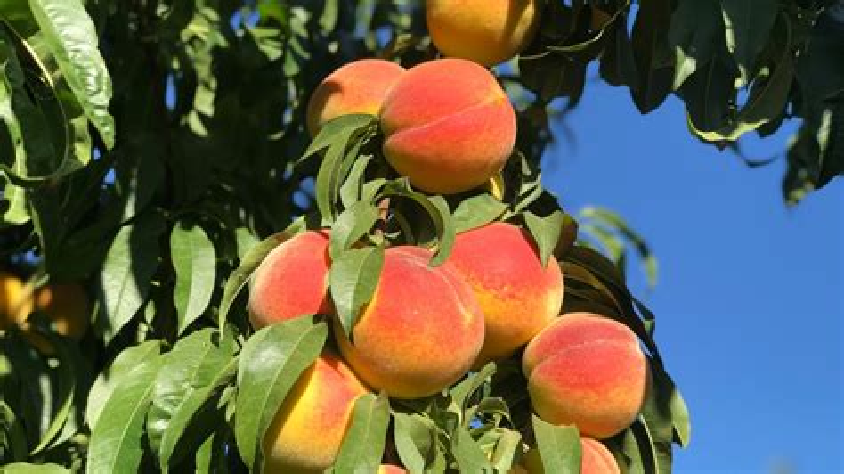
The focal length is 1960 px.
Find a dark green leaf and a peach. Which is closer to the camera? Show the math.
Dark green leaf: pixel (129, 273), depth ~ 127.0 cm
Peach: pixel (415, 328), depth ~ 100.8 cm
Compare the depths: 100.8 < 127.0
Closer to the camera: peach
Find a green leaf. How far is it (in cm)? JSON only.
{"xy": [182, 384], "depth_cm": 108.2}
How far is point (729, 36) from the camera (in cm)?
105.8
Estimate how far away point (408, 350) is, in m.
1.002
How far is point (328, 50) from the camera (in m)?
1.669
